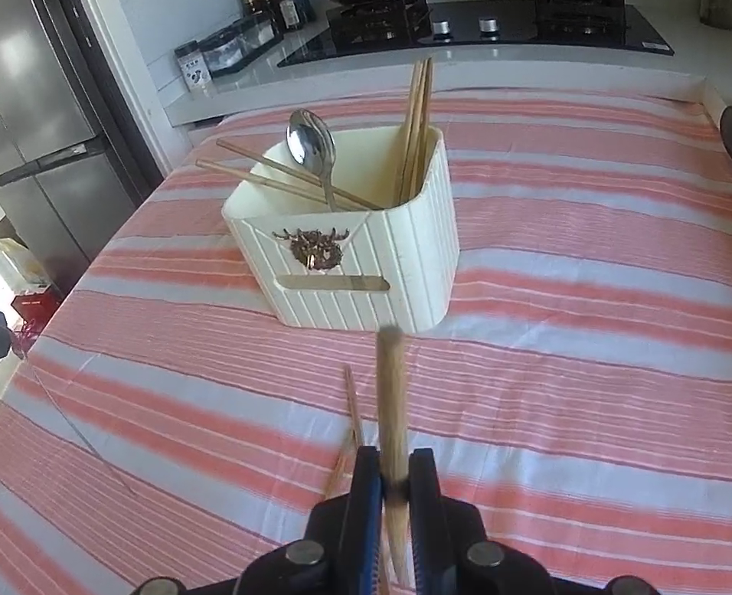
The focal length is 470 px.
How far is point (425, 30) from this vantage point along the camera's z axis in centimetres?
84.2

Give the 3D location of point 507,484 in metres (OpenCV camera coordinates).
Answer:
(0.091, 0.121, 0.279)

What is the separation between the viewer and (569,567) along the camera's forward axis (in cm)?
22.9

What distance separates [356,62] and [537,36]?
32.7cm

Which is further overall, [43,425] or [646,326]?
[43,425]

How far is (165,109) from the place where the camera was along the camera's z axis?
3.003 feet

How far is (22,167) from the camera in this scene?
1138mm

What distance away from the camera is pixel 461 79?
27.41 inches

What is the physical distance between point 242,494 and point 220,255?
29.9 cm

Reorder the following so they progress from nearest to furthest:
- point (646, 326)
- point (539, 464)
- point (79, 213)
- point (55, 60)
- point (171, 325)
point (539, 464)
point (646, 326)
point (171, 325)
point (55, 60)
point (79, 213)

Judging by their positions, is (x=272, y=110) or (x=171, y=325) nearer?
(x=171, y=325)

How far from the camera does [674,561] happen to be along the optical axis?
20.8 centimetres

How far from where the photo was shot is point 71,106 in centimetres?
89.7

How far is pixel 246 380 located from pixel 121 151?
32.68 inches

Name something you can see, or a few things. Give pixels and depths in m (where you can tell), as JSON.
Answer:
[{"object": "cream utensil holder", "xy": [349, 241], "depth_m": 0.326}, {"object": "striped desk", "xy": [589, 356], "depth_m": 0.327}, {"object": "chopstick", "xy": [390, 411]}]

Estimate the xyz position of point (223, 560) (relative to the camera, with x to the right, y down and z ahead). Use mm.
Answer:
(-104, 182, 283)

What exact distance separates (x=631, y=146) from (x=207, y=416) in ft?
1.876

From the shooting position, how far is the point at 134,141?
918 mm
